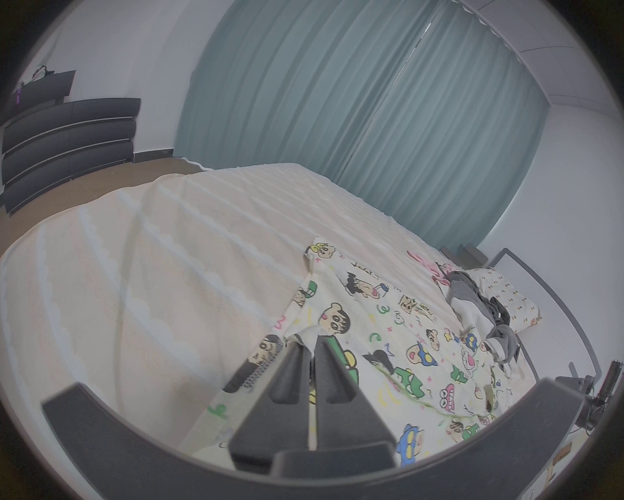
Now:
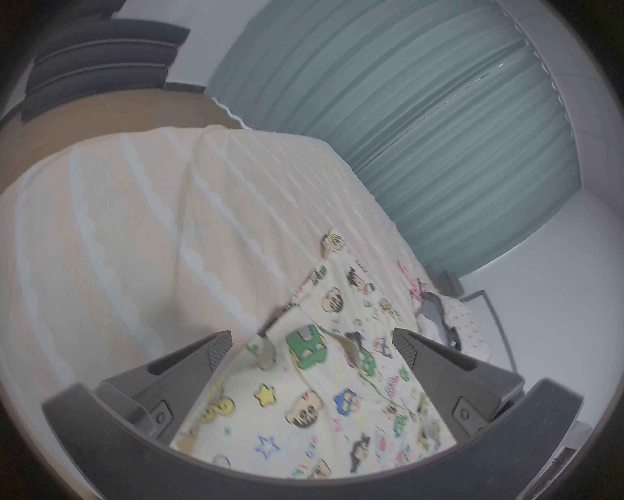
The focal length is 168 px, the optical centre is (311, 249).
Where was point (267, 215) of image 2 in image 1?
[229, 242]
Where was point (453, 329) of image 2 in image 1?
[493, 299]
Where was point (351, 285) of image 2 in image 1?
[354, 294]
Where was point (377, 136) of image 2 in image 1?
[343, 140]
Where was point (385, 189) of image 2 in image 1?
[370, 188]
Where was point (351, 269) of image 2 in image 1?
[349, 274]
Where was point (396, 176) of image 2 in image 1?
[376, 171]
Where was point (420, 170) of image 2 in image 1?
[396, 156]
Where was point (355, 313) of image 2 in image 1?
[369, 326]
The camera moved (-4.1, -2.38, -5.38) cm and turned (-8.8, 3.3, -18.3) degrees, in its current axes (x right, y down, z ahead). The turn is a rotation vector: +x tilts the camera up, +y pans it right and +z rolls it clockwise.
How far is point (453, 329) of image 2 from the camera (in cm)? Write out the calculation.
In image 1: (493, 299)
Lens distortion: too large to triangulate
Depth ~ 61.4 cm
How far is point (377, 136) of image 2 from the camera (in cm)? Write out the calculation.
In image 1: (343, 140)
Lens distortion: too large to triangulate
Depth ~ 108.2 cm
